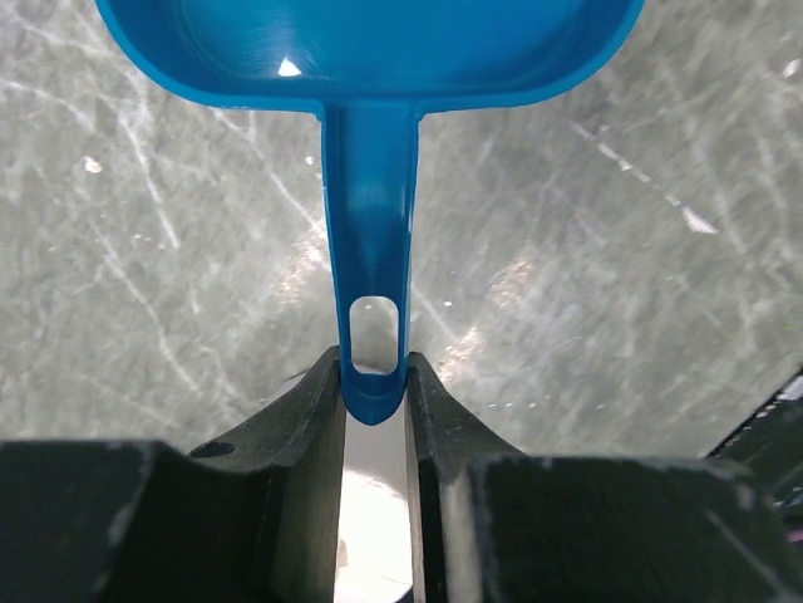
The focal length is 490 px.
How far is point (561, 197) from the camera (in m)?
0.284
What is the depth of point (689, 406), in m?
0.317
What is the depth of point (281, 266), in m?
0.309
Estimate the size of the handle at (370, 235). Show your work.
Real size ≈ 8.1 cm
Edges: (370, 103), (370, 423)
Apparent size = 423 - 103 = 320 px
